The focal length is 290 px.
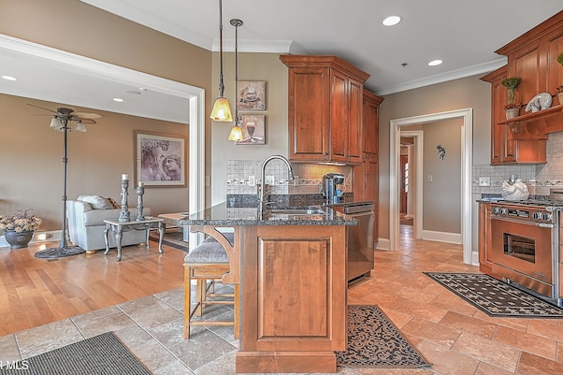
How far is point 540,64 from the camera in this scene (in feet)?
9.52

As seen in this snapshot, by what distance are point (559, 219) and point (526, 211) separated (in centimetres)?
28

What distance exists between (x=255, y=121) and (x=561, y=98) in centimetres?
278

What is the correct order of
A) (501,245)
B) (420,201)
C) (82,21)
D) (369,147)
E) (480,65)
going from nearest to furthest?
(82,21), (501,245), (480,65), (369,147), (420,201)

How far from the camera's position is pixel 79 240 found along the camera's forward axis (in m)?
4.48

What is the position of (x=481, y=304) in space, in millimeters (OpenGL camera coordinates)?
(1753, -1026, -2623)

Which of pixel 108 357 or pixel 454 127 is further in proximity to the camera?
pixel 454 127

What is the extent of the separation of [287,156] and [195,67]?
1.37 meters

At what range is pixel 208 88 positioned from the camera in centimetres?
323

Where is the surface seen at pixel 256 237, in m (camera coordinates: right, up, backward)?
(-0.14, -0.28, -1.65)

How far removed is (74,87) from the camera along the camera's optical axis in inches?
185

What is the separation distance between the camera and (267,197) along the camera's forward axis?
3309 millimetres

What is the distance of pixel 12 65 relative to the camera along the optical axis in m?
3.84

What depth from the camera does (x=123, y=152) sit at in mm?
6359

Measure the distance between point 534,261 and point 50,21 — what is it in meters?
4.52

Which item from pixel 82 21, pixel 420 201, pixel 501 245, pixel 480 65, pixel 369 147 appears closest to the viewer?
pixel 82 21

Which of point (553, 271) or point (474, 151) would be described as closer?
point (553, 271)

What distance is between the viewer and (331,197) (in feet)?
11.4

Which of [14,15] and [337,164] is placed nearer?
[14,15]

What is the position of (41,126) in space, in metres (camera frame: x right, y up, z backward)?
(-4.32, 1.10, -5.25)

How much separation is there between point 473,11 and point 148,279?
4.14 meters

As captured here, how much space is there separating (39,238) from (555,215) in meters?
7.09

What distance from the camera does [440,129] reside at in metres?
5.54
